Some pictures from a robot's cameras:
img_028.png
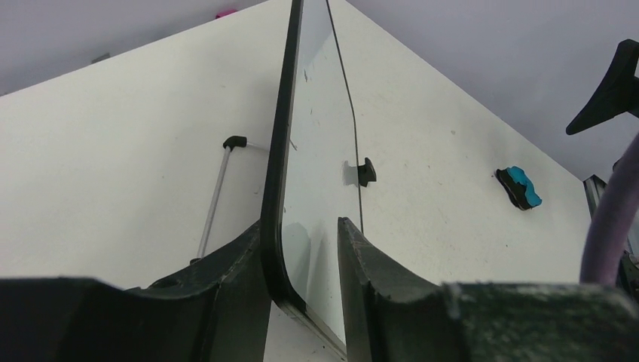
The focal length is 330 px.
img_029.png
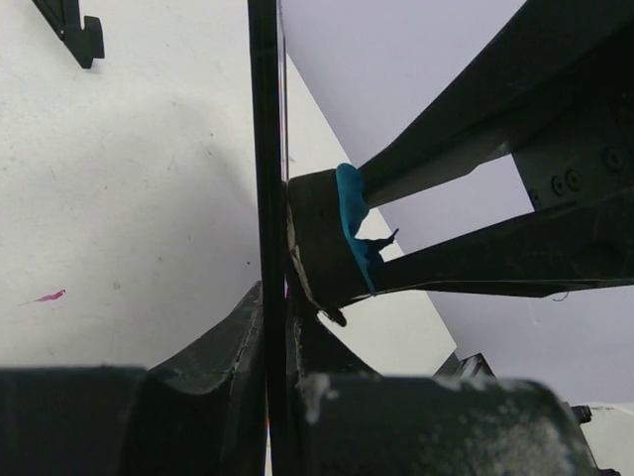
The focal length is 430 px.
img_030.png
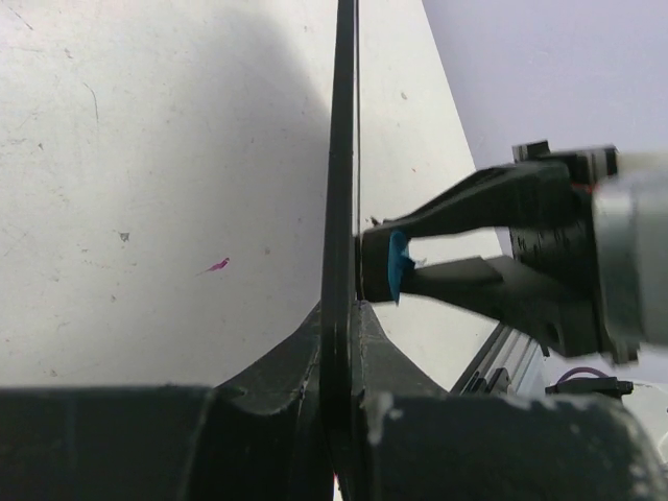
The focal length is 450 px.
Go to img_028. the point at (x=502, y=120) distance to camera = 0.723 m
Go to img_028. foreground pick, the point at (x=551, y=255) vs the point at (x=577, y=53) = the point at (x=551, y=255)
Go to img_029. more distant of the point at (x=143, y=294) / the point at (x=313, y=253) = the point at (x=143, y=294)
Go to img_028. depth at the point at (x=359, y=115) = 0.466 m
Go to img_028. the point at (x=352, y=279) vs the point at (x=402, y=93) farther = the point at (x=402, y=93)
